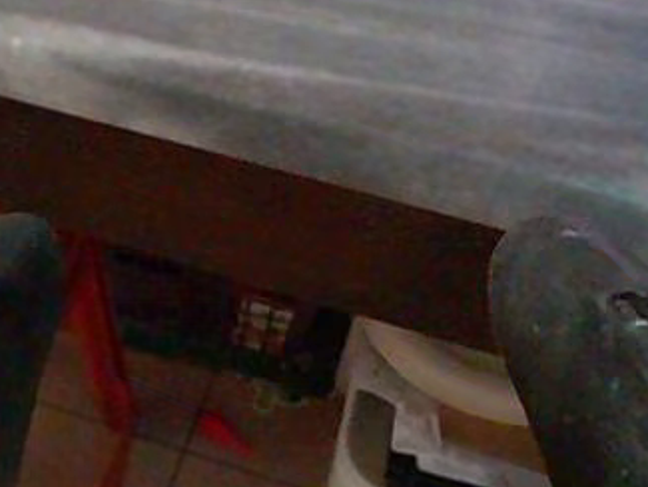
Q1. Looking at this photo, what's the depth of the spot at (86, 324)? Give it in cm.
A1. 70.0 centimetres.

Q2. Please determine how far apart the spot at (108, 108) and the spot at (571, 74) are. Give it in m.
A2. Around 0.100 metres, point to point.

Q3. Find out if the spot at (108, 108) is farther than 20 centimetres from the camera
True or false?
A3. false

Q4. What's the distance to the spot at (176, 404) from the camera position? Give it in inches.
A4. Around 35.2 inches.

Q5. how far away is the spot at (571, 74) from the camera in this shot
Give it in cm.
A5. Maybe 18.3 centimetres.

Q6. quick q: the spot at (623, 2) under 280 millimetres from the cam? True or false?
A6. true

